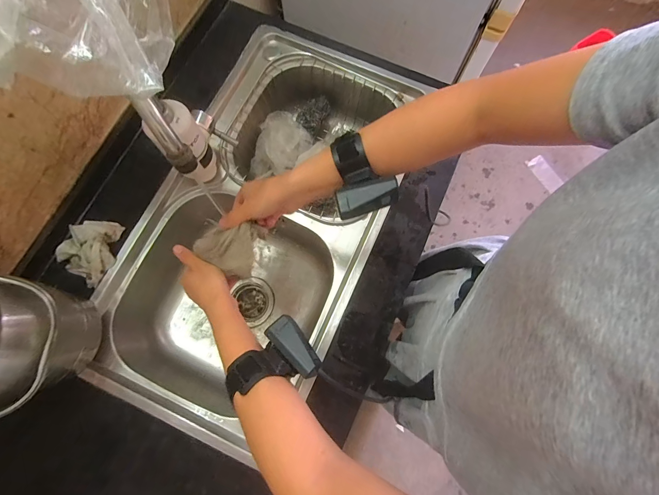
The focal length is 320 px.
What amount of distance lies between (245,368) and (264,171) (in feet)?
1.629

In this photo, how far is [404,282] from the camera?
56.9cm

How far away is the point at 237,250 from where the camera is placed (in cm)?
42.8

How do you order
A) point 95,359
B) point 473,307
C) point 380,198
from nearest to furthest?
point 473,307 → point 380,198 → point 95,359

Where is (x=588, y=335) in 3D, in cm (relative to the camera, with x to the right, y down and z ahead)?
(13.4, 4.5, 16.8)

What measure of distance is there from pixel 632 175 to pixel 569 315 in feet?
0.332

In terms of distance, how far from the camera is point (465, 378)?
25.6cm

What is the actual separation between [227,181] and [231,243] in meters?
0.239

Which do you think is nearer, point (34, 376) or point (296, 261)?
point (34, 376)

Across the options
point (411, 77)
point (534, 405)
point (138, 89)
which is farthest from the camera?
point (411, 77)

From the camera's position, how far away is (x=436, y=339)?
40.3cm

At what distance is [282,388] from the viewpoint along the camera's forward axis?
1.066ft

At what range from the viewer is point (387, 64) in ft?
2.233

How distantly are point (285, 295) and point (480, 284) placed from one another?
0.479 m

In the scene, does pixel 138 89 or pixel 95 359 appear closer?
pixel 138 89

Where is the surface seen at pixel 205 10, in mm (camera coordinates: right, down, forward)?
(-255, -486, 665)

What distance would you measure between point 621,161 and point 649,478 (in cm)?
17.5

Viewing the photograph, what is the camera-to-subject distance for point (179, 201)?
2.017 feet

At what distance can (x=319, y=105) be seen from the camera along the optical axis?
73.3 centimetres

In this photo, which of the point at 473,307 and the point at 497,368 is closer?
the point at 497,368

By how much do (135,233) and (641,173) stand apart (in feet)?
2.171

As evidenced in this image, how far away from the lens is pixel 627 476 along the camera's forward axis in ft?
0.440

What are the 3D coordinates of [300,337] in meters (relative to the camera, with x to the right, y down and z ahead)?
(-0.031, 0.098, 0.351)
